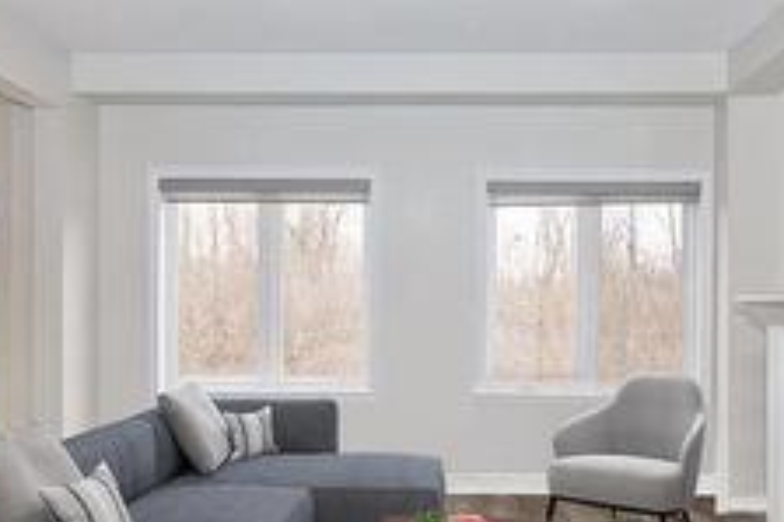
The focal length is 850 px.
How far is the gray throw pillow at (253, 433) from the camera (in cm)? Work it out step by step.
Opposite edges: (246, 411), (253, 458)
Actual span ≈ 24.9 cm
Span in the image = √((253 − 246)² + (458 − 411)²) = 48 px
Depth = focal length × actual span / span in the image = 850 × 24.9 / 48 = 440.9 cm
